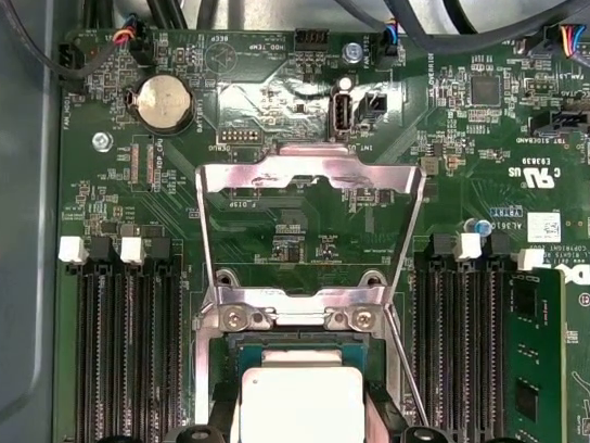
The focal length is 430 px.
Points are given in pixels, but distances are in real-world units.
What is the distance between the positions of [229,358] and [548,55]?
16.8cm

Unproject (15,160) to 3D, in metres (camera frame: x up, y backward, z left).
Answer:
(0.020, -0.135, 0.091)

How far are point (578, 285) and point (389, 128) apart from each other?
3.70 inches

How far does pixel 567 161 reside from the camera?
170 millimetres

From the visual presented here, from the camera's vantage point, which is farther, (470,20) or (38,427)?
(470,20)

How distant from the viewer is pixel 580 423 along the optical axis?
16.6 centimetres

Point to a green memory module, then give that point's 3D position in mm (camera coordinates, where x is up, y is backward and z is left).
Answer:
(538, 358), at (-45, -143, -79)

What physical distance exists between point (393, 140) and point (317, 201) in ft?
0.12

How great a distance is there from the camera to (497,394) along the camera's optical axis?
0.523 ft

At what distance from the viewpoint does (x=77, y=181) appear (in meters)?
0.16

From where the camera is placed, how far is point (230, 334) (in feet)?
0.50

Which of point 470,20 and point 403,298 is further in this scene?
point 470,20

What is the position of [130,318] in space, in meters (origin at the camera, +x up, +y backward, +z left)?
(-0.035, -0.154, 0.060)

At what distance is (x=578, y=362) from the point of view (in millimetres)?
167

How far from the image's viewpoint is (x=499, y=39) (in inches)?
6.32

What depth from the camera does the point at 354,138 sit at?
0.17 metres

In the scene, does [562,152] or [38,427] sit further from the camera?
[562,152]

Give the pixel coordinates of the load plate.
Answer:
(306, 190)

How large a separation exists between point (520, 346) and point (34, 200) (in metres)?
0.18
